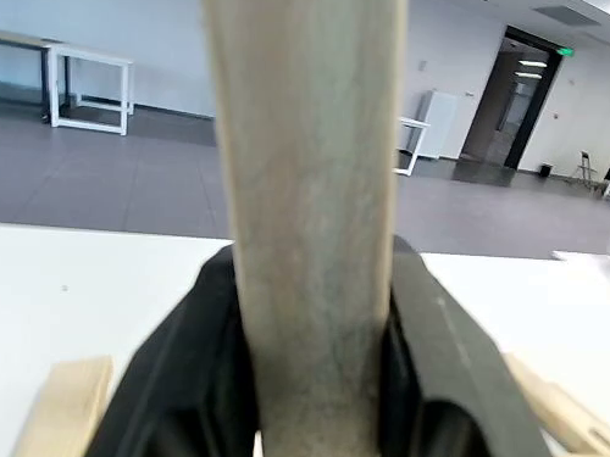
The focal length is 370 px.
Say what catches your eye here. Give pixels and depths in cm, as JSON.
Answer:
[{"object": "leg", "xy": [306, 221], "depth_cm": 5.4}]

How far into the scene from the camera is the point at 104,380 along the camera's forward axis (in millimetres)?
277

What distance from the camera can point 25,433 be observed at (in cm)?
23.2

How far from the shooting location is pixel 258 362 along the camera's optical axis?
0.205 ft

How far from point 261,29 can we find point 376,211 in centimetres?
2.9

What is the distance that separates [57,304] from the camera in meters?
0.344

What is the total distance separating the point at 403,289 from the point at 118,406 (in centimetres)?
4.8

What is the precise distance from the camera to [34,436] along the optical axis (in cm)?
22.9

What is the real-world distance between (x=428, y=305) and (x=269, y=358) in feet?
0.092

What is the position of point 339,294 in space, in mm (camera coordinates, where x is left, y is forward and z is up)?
(-5, 57, -10)

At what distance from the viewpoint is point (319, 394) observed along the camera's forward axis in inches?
2.51

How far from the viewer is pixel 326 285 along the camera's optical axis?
0.057 meters

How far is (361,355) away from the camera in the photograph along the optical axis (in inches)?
2.42

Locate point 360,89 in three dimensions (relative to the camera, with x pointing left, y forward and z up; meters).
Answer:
(-0.007, 0.050, 0.019)

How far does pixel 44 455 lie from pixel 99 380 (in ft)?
0.195
